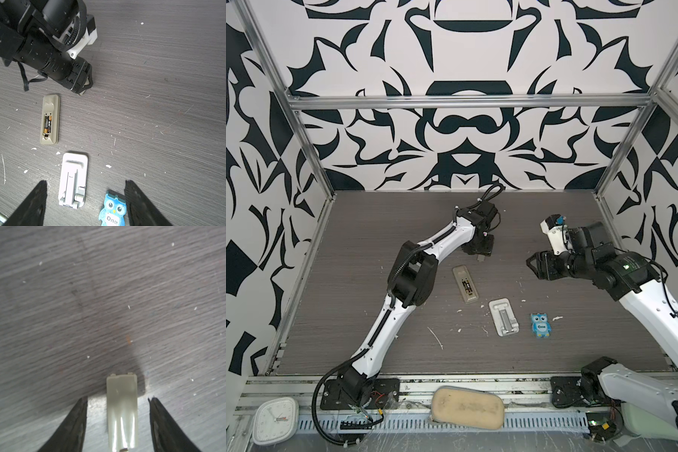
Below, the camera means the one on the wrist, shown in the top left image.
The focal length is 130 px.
Prompt: Pixel (44, 141) — depth?
[A] 24.1 inches
[B] 48.0 inches
[C] 12.1 inches
[D] 6.1 inches
Response: [C] 12.1 inches

Prompt: Work out which of pixel (190, 65) and the stand at (73, 171) is closer to the camera.
[A] pixel (190, 65)
[B] the stand at (73, 171)
Response: [B] the stand at (73, 171)

Prompt: camera distance: pixel (199, 153) less than pixel (56, 21)?
[A] No
[B] Yes
Response: [A] No

Prompt: What distance separates the stand at (73, 171) from pixel (179, 11)?
[A] 19.4 inches
[B] 9.5 inches
[C] 4.6 inches
Response: [A] 19.4 inches

Prompt: Pixel (124, 33) — depth?
[A] 29.2 inches
[B] 15.5 inches
Response: [B] 15.5 inches

Prompt: Pixel (151, 47) — depth?
[A] 15.0 inches
[B] 7.2 inches
Response: [A] 15.0 inches

